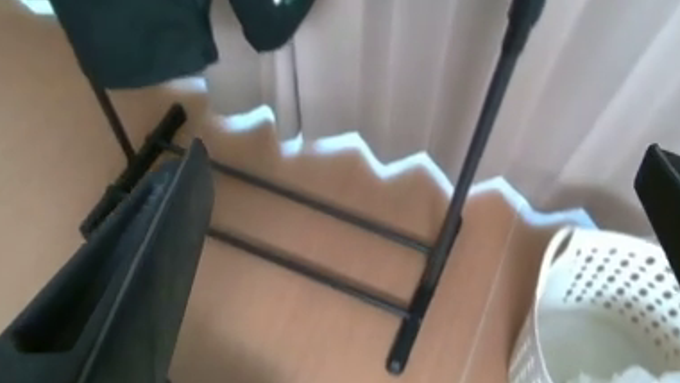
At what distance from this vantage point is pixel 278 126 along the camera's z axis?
1.46 meters

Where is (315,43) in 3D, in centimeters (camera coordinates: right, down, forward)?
(-4.7, -30.2, 119.8)

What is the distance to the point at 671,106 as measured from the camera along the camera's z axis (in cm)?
98.4

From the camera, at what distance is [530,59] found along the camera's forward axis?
105.0 centimetres

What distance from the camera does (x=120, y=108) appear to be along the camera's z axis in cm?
155.6

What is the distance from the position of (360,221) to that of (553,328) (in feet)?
1.63

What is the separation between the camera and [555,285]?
1099 millimetres

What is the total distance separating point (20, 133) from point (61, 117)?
103mm

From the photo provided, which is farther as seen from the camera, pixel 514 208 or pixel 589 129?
pixel 514 208

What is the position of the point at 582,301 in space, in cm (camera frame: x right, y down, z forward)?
(51.8, 23.5, 119.9)

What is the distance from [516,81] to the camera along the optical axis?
3.621ft

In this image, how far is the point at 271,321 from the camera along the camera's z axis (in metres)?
1.27

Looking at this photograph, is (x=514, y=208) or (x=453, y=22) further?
(x=514, y=208)

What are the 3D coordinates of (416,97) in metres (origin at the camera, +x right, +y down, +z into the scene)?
(0.166, -0.202, 1.244)

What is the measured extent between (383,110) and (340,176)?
0.804 feet

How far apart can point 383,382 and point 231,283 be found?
397mm

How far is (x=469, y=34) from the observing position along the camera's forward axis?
1.06 meters

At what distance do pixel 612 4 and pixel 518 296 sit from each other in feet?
2.21

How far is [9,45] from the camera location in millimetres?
1666

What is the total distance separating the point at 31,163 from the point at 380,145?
33.55 inches

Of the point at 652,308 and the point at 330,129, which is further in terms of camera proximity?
the point at 330,129
